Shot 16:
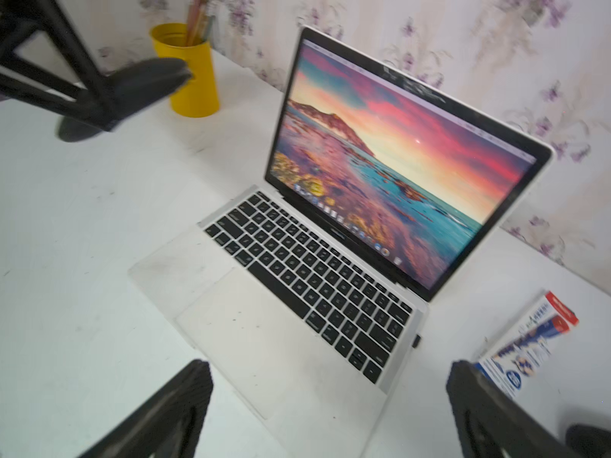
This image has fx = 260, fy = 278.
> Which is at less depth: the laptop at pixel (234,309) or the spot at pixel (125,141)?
Pretty sure it's the laptop at pixel (234,309).
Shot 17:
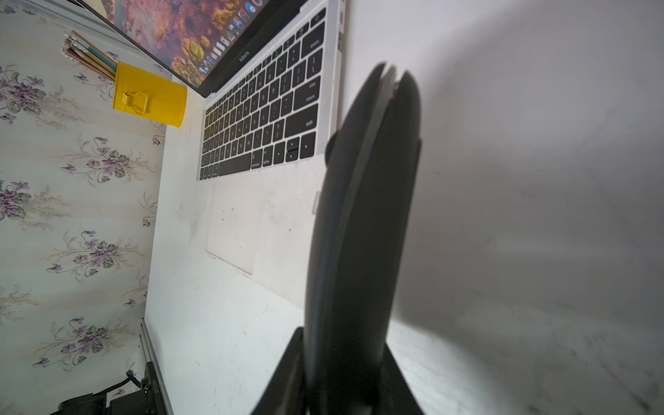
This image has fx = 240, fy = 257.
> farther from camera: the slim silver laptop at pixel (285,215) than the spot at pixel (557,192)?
Yes.
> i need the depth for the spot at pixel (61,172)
58.4 cm from the camera.
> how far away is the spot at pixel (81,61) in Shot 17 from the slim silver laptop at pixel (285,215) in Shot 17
I'd say 52.8 cm.
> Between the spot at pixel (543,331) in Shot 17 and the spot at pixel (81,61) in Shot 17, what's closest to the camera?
That would be the spot at pixel (543,331) in Shot 17.
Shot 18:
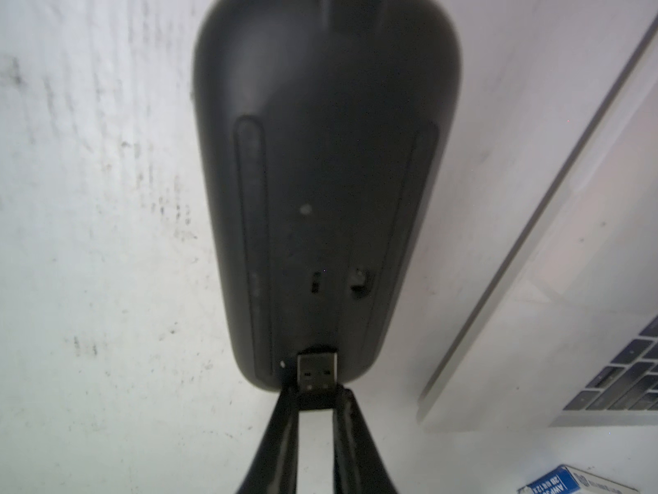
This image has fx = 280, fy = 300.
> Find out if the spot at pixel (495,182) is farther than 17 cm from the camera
No.
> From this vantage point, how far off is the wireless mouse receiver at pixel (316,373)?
8.6 cm.
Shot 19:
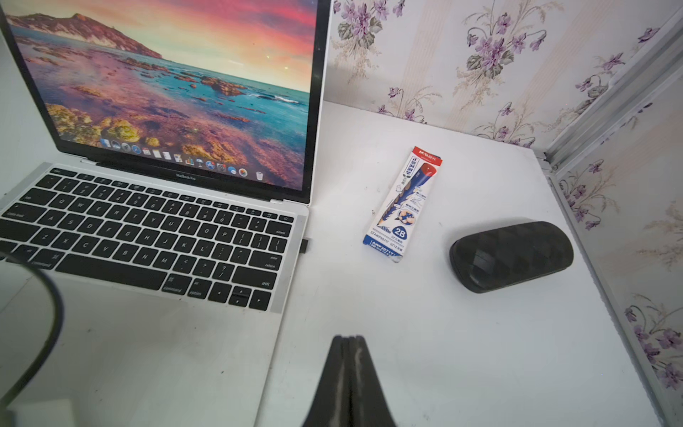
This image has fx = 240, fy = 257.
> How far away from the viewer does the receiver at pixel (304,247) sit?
Around 26.3 cm.
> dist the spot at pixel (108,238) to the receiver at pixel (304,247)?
About 19.2 cm apart.
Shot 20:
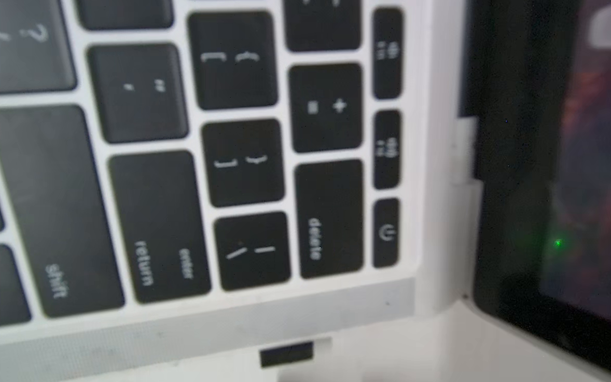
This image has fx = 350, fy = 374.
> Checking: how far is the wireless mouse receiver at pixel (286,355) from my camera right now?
8.9 cm or so.
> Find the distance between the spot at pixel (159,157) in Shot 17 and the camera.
The camera is 71.6 cm from the spot at pixel (159,157) in Shot 17.
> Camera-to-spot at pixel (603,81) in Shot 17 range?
Close to 7.1 cm.
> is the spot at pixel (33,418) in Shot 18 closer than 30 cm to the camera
Yes.
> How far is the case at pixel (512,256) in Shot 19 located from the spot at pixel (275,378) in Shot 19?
It comes to 26.2 cm.
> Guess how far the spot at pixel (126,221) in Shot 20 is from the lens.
Depth: 7.2 cm.
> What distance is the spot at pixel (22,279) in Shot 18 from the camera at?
The depth is 8.0 cm.
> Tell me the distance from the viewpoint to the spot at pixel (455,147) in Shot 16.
Its depth is about 25.2 cm.
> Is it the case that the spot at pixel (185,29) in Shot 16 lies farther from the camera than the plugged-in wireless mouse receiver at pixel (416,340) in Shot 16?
Yes.
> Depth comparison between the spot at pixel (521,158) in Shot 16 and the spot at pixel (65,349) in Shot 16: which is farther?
The spot at pixel (65,349) in Shot 16 is farther.
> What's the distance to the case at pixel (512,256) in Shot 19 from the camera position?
Looks like 25.9 cm.
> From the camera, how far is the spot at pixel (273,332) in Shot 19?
It's 21.1 cm away.
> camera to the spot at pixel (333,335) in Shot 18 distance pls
Approximately 8.2 cm.
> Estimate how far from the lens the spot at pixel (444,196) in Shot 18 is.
Maybe 9.4 cm.
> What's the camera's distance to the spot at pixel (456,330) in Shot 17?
9.6 cm or so.
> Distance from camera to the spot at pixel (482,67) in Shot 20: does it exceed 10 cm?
No.
